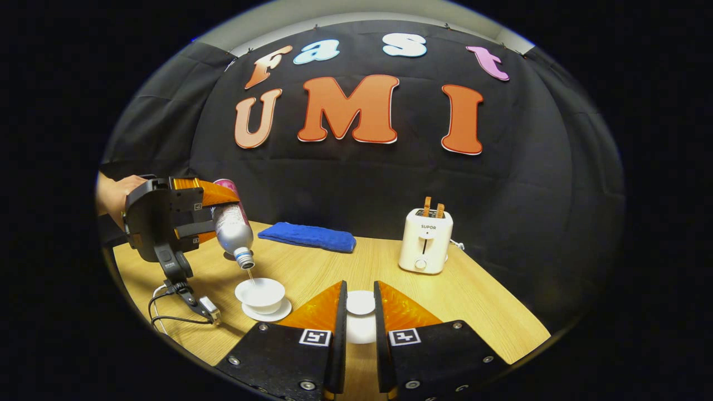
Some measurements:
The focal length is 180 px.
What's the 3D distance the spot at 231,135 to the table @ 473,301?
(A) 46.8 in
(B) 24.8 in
A
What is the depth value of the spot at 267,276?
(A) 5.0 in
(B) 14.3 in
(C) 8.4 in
B
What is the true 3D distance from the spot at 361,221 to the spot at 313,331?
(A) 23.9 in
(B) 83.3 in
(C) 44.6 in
A
